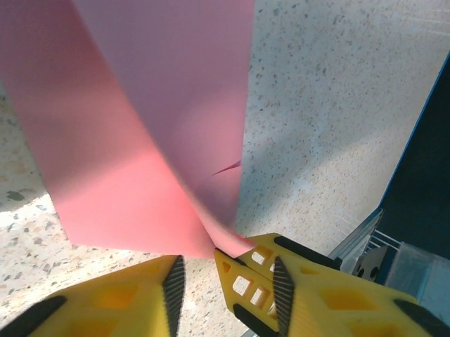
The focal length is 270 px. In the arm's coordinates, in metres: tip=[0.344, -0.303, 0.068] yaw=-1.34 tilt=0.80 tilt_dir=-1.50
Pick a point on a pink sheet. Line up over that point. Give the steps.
Pink sheet: pixel (127, 90)
Spot straight below the gripper: (143, 195)
Gap right in the picture: about 0.002 m
Gap up in the picture: about 0.049 m
Picture right, in the arm's axes = (cos(yaw), sin(yaw)) = (cos(-1.34), sin(-1.34)) = (0.229, -0.973)
Picture up, in the arm's axes = (-sin(yaw), cos(yaw)) = (0.973, 0.229)
Move = gap right * picture right + gap up * picture up = 0.002 * (0.229, -0.973) + 0.049 * (0.973, 0.229) = (0.048, 0.009) m
New position = tip + move = (0.344, -0.303) + (0.048, 0.009) = (0.392, -0.294) m
Length of the move = sqrt(0.048^2 + 0.009^2) = 0.049 m
Lined up to begin with (within 0.02 m)? 0.049 >= 0.02, so no
